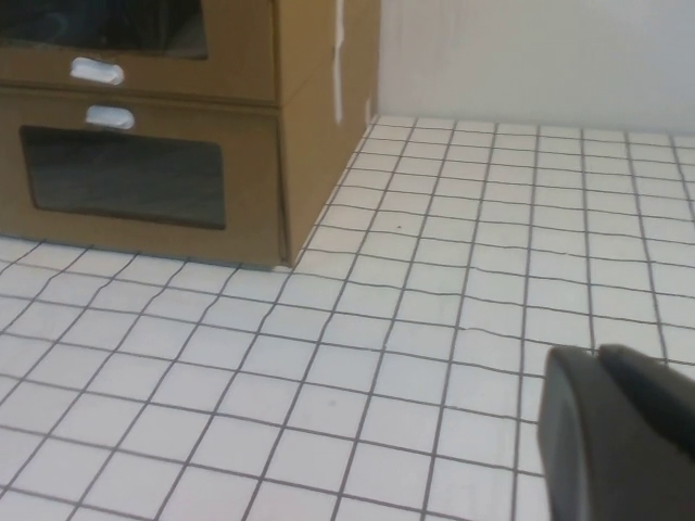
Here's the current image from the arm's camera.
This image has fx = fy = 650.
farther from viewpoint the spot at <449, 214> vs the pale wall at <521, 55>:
the pale wall at <521, 55>
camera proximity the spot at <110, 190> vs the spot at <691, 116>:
the spot at <110, 190>
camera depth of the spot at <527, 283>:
531 mm
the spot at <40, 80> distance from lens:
501 mm
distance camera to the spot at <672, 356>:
459 mm
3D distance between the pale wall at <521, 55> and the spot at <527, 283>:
334 mm
